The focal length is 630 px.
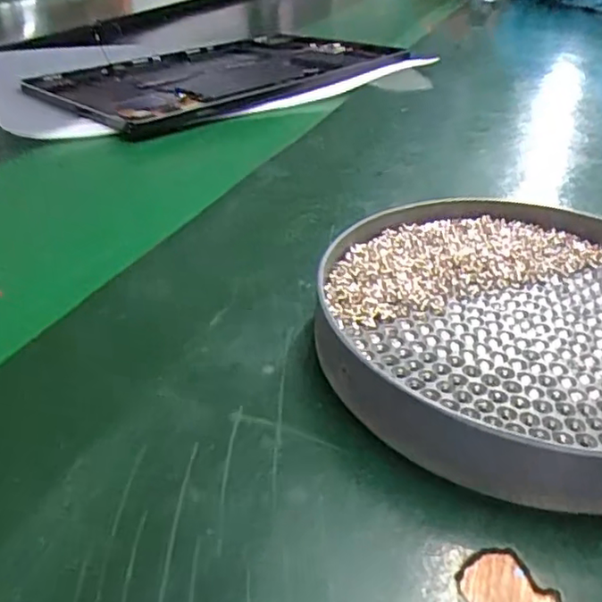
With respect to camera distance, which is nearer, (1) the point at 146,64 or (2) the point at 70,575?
(2) the point at 70,575

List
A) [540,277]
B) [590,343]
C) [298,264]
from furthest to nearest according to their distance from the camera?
[298,264], [540,277], [590,343]

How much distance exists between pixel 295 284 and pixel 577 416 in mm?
94

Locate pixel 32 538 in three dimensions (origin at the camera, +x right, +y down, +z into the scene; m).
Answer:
(-0.052, 0.046, 0.121)

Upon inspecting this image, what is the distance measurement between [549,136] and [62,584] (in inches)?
45.59

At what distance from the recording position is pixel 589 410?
0.145m

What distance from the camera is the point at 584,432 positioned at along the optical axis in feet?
0.457

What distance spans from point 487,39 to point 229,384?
0.549 m

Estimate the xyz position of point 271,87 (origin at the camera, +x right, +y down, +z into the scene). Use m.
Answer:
(-0.019, -0.137, 0.404)

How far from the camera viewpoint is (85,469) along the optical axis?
0.438 ft

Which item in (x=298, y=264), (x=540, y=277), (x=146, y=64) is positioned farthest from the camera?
(x=146, y=64)

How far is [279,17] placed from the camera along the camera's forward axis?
1150 millimetres

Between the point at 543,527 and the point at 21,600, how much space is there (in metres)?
0.100

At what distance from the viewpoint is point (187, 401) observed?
154 mm

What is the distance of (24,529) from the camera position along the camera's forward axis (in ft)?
0.401

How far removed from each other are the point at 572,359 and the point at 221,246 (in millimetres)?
121

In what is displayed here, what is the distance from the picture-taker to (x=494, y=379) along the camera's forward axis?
0.502ft

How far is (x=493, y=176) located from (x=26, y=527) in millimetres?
548

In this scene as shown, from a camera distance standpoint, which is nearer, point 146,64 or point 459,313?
point 459,313

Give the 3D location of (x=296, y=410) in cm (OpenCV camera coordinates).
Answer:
(-0.1, 2.7, 15.5)

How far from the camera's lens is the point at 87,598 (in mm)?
112

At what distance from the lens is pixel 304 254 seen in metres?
0.219

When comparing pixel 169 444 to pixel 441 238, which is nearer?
pixel 169 444
